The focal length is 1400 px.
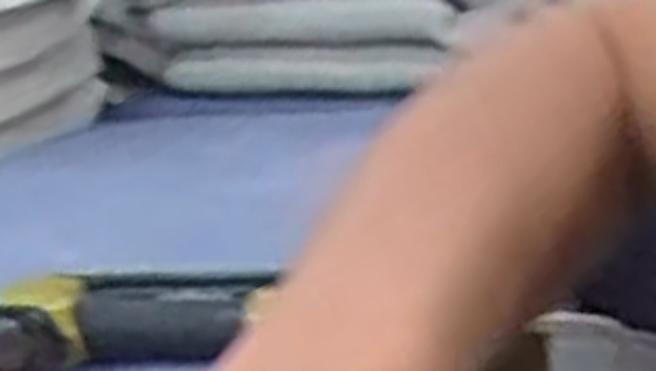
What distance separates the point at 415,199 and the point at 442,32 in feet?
4.37

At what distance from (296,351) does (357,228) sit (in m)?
0.07

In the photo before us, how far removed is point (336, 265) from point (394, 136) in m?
0.07

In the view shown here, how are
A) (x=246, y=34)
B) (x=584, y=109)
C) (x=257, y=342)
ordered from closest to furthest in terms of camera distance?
(x=257, y=342) → (x=584, y=109) → (x=246, y=34)

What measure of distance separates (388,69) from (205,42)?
8.94 inches

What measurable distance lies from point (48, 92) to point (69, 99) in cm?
4.0

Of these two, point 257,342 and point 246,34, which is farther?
point 246,34

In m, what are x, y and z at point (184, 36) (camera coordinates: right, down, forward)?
(-0.173, -0.180, 1.685)

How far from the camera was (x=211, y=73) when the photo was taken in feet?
5.55

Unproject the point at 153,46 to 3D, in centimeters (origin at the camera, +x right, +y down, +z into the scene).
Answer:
(-21.0, -16.7, 167.7)

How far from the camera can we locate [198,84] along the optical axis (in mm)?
1700

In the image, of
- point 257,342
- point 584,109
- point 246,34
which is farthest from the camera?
point 246,34

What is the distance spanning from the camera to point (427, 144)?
418mm

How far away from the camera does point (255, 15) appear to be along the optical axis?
1.70 metres

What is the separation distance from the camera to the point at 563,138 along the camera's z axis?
1.349 feet

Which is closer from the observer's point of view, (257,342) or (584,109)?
(257,342)

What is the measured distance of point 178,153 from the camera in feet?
5.05

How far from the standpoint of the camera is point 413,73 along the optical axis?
1747mm

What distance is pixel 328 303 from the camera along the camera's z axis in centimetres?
34.2

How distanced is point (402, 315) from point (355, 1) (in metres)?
1.38

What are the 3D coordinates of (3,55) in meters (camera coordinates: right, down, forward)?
(-0.343, -0.138, 1.456)

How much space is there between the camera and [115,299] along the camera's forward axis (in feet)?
2.47
